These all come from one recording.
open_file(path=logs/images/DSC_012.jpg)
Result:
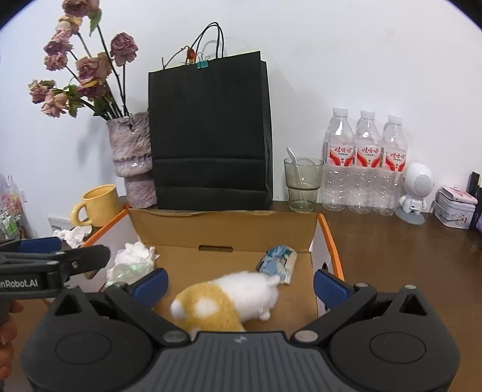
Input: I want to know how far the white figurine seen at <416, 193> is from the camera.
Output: 38 cm
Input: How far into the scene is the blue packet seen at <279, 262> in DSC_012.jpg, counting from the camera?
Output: 30 cm
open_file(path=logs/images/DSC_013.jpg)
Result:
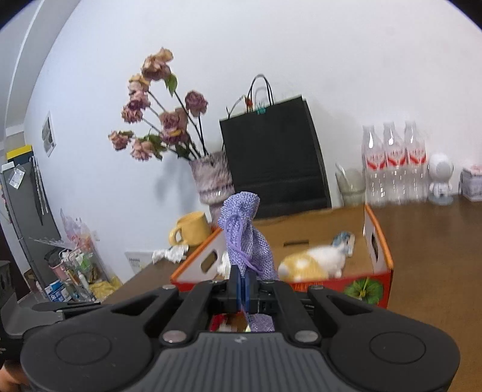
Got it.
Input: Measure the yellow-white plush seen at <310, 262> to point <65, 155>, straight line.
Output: 183 cm
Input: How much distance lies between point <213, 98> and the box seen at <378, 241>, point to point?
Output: 65 cm
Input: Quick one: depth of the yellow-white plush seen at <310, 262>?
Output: 31 cm
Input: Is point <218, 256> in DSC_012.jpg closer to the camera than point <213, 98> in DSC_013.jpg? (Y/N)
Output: Y
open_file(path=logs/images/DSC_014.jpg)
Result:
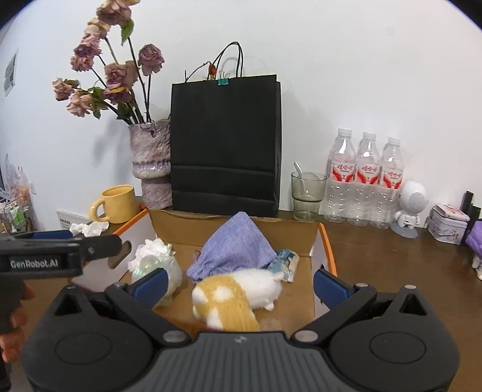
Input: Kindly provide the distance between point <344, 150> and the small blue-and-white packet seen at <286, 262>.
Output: 29 cm
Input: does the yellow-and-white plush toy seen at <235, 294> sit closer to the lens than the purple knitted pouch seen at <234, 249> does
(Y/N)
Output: Y
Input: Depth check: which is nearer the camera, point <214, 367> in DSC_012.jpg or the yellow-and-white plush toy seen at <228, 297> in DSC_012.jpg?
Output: point <214, 367> in DSC_012.jpg
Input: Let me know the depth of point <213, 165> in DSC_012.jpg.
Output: 43 cm
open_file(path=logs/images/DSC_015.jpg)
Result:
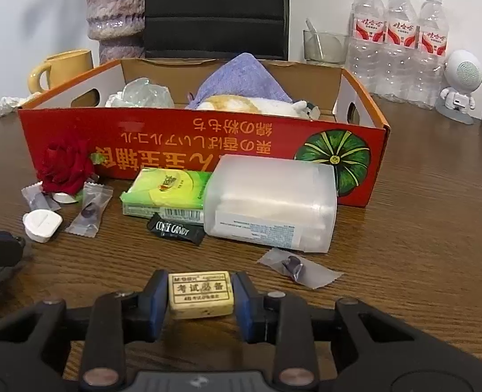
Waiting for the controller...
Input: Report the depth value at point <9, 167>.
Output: 31 cm
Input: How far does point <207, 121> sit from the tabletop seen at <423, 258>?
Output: 19 cm
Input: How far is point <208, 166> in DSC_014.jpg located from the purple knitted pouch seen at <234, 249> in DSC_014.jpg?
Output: 24 cm
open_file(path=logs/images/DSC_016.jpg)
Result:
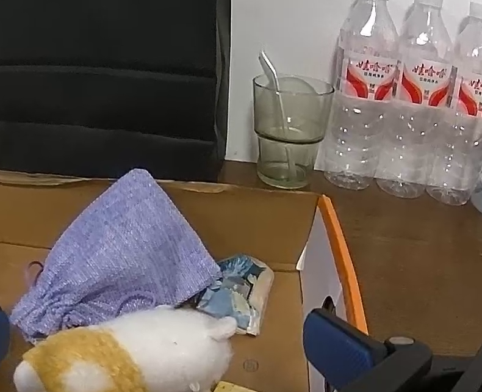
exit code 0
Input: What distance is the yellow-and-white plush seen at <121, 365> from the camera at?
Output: 20 cm
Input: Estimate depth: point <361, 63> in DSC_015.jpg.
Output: 55 cm
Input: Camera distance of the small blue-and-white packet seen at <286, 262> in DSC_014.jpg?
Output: 35 cm
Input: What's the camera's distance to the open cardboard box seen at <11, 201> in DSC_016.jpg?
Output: 33 cm
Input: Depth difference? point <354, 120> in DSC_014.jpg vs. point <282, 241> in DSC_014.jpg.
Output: 6 cm
